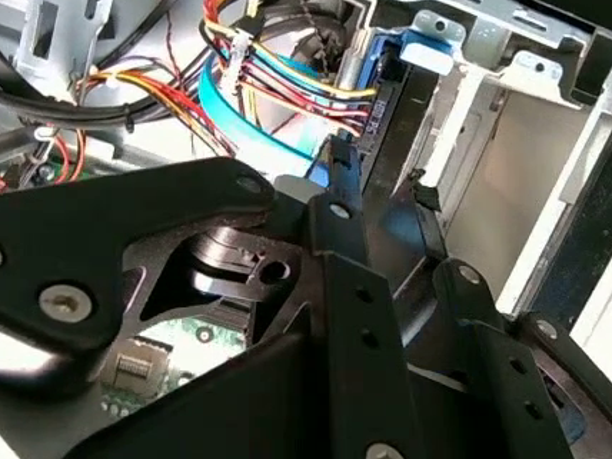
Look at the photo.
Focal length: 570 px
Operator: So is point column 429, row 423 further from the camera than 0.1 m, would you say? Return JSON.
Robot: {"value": false}
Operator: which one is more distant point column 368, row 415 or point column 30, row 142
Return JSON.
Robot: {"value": "point column 30, row 142"}
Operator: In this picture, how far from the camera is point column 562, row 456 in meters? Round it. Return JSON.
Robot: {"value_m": 0.08}
